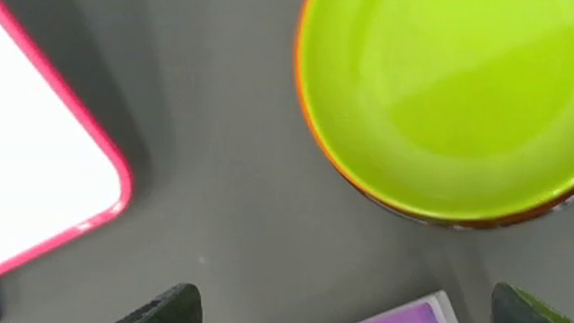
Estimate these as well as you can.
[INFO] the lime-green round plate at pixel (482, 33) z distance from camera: 0.26 meters
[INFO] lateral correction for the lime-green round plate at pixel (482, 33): right
